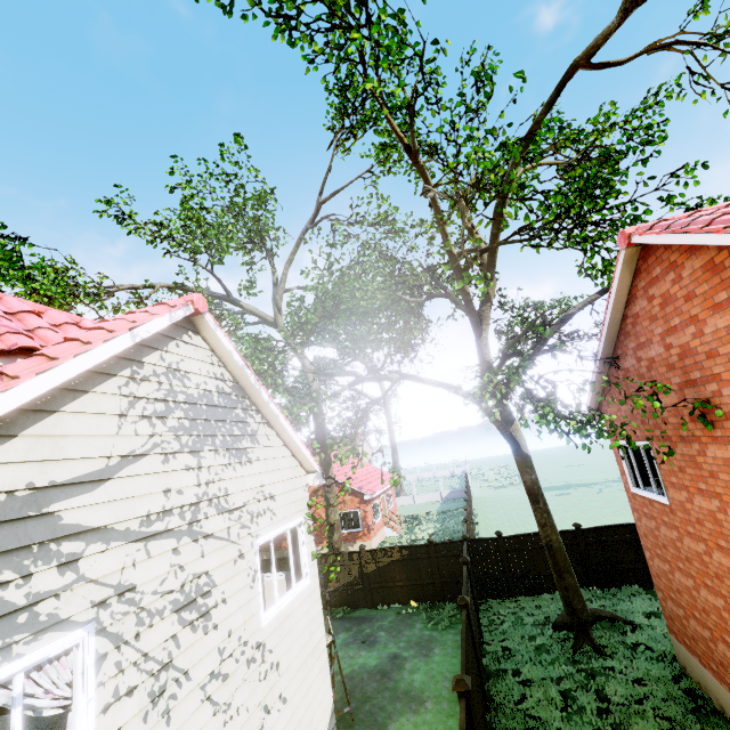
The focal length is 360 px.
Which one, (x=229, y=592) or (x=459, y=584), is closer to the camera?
(x=229, y=592)

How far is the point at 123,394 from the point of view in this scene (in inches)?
182

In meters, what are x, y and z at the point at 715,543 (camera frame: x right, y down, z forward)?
(6.58, 3.35, 6.84)

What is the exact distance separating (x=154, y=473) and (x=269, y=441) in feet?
10.00

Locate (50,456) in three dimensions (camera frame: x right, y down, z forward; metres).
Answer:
(-3.16, 0.92, 3.67)

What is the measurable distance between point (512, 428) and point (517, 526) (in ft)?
55.0

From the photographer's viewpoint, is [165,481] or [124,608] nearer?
[124,608]

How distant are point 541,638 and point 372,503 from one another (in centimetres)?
1619

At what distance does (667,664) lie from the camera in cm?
961

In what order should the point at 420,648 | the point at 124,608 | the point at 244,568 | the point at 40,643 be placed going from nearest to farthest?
the point at 40,643 < the point at 124,608 < the point at 244,568 < the point at 420,648

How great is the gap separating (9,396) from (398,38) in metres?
7.20

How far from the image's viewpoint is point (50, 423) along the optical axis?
3.74 meters

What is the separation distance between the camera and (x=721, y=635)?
7316mm

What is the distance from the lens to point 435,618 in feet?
46.6

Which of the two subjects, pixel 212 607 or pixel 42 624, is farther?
pixel 212 607

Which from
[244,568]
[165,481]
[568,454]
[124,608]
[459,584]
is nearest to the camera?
[124,608]

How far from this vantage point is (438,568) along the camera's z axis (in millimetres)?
15789

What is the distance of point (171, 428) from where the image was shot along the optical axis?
5.26m

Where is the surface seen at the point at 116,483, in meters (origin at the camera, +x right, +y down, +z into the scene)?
(-2.92, 1.39, 4.29)

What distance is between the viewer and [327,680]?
26.4 ft

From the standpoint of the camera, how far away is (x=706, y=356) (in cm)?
599

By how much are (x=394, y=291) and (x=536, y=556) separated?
12.2m

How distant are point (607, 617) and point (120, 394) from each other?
14951 millimetres
